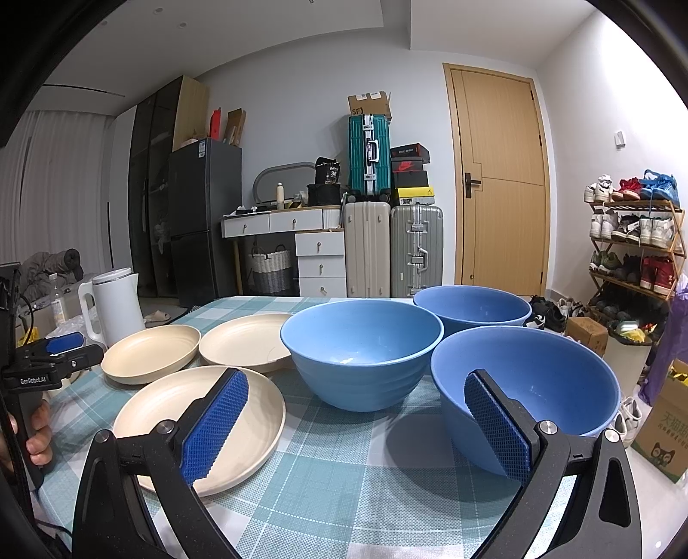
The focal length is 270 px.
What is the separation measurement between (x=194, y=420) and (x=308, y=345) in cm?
25.2

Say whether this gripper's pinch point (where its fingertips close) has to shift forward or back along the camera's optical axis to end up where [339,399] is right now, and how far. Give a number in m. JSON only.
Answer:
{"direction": "forward", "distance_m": 0.106}

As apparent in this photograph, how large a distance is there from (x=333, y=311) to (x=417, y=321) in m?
0.115

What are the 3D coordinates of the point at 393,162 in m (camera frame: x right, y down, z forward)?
(0.289, -1.059, 1.888)

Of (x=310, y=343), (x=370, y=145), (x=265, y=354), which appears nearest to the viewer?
(x=310, y=343)

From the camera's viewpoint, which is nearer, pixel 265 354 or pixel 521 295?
pixel 265 354

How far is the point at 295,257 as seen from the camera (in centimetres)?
221.0

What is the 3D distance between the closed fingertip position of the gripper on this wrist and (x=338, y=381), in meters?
0.098

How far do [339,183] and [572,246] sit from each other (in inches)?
88.10

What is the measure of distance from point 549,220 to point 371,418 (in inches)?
110.94

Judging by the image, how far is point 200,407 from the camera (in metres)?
0.074

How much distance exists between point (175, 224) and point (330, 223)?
1600 millimetres

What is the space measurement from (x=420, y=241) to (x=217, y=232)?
175.6 centimetres

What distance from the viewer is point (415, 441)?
0.729ft

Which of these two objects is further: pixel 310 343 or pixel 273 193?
pixel 273 193

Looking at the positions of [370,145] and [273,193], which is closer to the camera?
[370,145]

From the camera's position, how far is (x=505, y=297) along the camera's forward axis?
1.262 feet

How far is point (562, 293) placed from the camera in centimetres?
204.2

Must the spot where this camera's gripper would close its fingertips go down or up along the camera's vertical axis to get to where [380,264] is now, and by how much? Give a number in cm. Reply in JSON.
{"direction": "up", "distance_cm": 26.6}

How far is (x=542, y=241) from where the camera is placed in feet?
7.106

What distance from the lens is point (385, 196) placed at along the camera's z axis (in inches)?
73.60

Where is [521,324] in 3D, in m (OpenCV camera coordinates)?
(0.201, 0.035, 0.276)

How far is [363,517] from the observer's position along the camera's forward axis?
0.471ft

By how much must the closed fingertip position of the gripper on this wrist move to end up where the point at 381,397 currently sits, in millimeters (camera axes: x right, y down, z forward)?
(21, 58, 101)

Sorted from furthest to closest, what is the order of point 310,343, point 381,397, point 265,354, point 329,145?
point 329,145, point 265,354, point 310,343, point 381,397

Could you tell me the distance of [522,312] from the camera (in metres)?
0.328

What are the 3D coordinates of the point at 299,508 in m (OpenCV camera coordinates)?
(-0.044, 0.161, 0.147)
